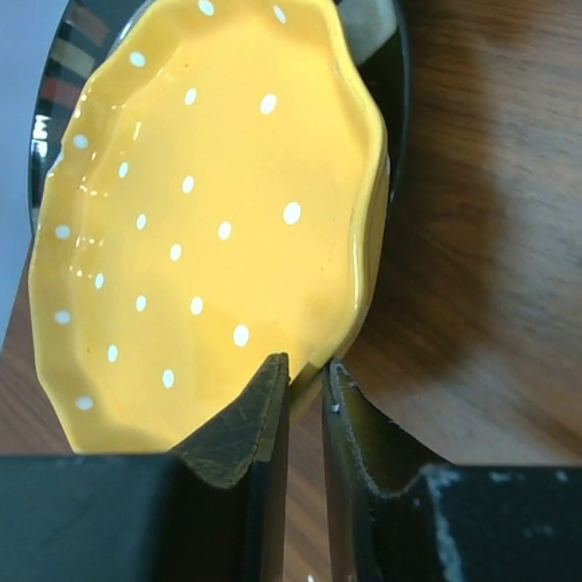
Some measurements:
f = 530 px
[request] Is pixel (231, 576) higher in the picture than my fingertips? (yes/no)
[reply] No.
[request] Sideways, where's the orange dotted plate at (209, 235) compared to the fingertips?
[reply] About 4 centimetres left.
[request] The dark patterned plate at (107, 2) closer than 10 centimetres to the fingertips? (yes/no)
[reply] no
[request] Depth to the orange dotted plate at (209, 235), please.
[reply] 19 centimetres or so.
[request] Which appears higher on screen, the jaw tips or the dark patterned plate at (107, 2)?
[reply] The dark patterned plate at (107, 2) is higher in the photo.
